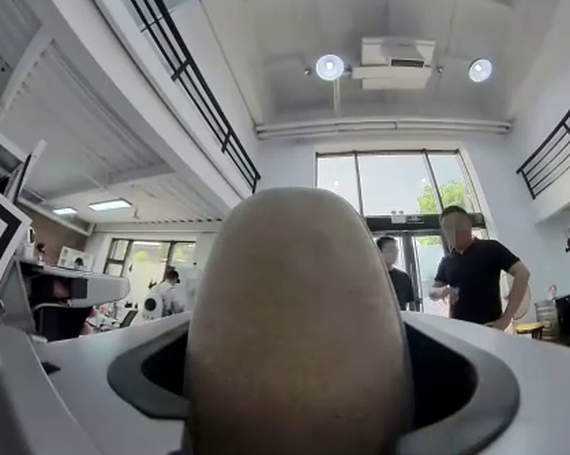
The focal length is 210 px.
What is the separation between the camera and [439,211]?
11.235 ft

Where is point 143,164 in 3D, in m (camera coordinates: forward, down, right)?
(2.379, -0.795, -1.860)

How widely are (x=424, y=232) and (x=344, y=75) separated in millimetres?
3643

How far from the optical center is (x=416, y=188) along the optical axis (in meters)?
3.723

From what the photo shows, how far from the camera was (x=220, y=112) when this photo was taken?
2718mm

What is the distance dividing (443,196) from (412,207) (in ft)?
2.668

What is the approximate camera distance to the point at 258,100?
392.9 centimetres

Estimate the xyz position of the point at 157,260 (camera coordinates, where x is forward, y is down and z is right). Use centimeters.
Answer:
(437.9, 78.2, -291.1)

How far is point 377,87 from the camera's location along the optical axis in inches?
131.94

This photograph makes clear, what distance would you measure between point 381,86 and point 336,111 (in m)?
1.075

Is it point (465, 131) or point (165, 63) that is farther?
point (465, 131)

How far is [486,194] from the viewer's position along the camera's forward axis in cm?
296.2

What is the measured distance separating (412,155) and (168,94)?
4734mm

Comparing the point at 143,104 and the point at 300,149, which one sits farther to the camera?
the point at 300,149

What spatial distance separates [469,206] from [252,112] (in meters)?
5.064

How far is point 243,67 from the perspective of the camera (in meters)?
3.254

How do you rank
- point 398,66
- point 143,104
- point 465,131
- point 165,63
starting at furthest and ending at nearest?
point 465,131
point 398,66
point 165,63
point 143,104

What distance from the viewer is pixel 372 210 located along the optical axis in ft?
12.313

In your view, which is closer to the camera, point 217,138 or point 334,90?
point 217,138

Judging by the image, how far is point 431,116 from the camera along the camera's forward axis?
3.576 metres

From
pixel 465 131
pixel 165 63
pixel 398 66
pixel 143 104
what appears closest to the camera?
pixel 143 104

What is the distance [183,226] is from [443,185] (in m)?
5.592

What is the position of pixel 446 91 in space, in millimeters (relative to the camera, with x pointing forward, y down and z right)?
(3419, -3202, 3780)
